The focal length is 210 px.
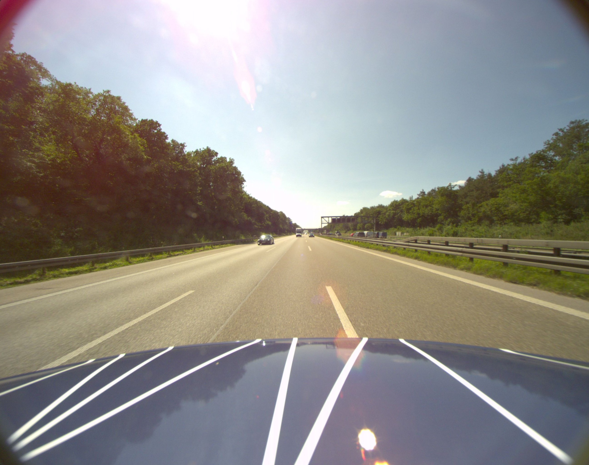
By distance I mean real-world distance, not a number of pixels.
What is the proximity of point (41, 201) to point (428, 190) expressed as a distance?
84718 mm

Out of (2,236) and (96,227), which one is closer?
(2,236)

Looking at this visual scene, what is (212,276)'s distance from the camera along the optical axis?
827cm

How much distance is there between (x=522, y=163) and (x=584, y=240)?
26812 millimetres

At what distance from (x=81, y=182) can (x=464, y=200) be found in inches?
2770

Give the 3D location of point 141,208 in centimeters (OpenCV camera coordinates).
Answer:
(-1680, -291, 2251)

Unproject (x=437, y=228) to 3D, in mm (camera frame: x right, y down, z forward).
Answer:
(33728, -1571, 49365)

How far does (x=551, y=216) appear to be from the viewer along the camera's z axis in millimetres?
26955

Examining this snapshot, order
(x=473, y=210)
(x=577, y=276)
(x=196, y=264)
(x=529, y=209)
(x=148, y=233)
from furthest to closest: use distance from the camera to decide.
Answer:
(x=473, y=210)
(x=529, y=209)
(x=148, y=233)
(x=196, y=264)
(x=577, y=276)

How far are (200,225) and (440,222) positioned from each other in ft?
175

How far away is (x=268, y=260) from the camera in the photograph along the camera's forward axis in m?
12.6

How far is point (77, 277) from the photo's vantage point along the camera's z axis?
29.9ft

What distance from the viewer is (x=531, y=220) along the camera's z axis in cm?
2930

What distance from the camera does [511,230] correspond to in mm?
29358

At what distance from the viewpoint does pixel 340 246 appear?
72.2 ft

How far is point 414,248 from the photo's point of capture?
37.4 feet

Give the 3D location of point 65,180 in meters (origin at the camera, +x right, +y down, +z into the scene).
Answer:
(-19.02, -4.51, 17.06)

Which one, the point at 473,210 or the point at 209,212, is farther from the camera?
the point at 473,210

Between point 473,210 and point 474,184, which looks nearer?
point 473,210

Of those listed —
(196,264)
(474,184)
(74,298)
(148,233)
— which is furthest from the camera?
(474,184)

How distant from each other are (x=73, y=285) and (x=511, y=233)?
44205mm

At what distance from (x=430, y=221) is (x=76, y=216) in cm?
6557

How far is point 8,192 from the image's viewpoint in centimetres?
1450
